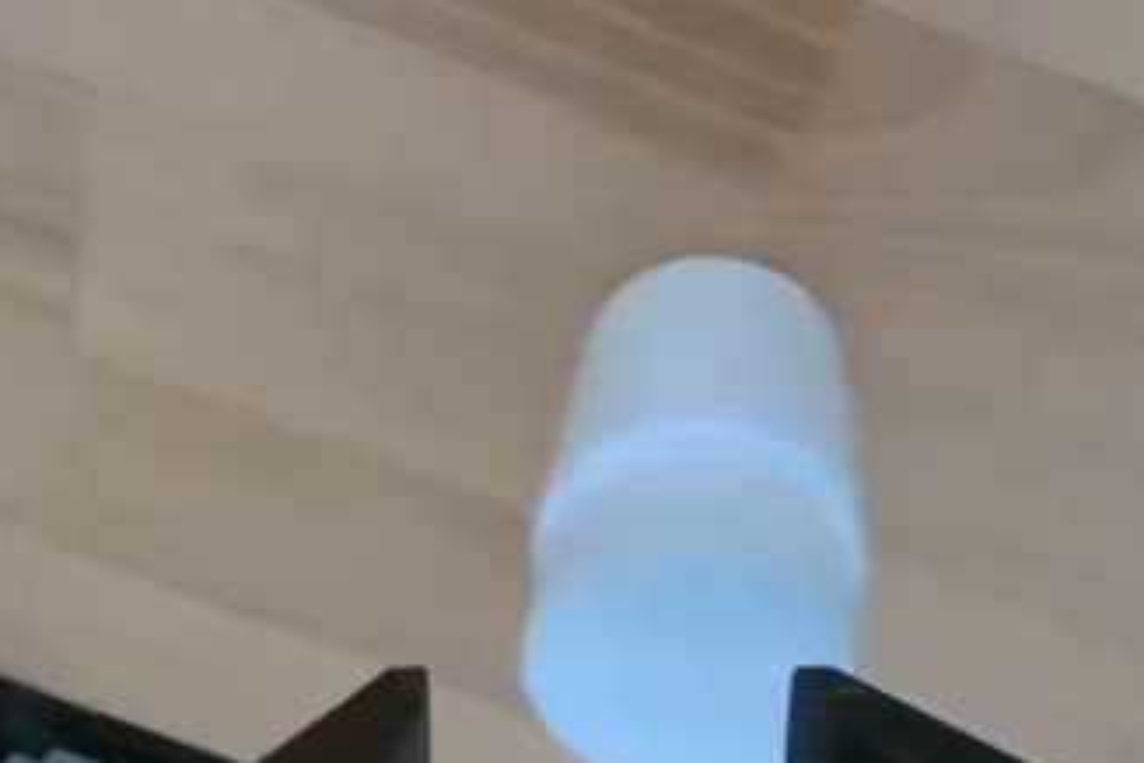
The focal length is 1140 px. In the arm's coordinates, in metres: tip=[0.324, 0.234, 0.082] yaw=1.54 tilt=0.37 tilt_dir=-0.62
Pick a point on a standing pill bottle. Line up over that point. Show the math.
Standing pill bottle: pixel (697, 519)
Spot straight below the gripper: (618, 620)
Gap right in the picture ≈ 0.007 m
Gap up in the picture ≈ 0.008 m
Picture right, in the arm's axes = (cos(yaw), sin(yaw)) = (cos(1.54), sin(1.54)) = (0.031, 1.000)
Picture up, in the arm's axes = (-sin(yaw), cos(yaw)) = (-1.000, 0.031)
Move = gap right × picture right + gap up × picture up = 0.007 × (0.031, 1.000) + 0.008 × (-1.000, 0.031) = (-0.008, 0.007) m
Goal = tip + move = (0.324, 0.234) + (-0.008, 0.007) = (0.316, 0.241) m
Length of the move = √((-0.008)² + 0.007²) = 0.011 m
Lined up before moving (within 0.02 m)? 0.011 < 0.02, so yes
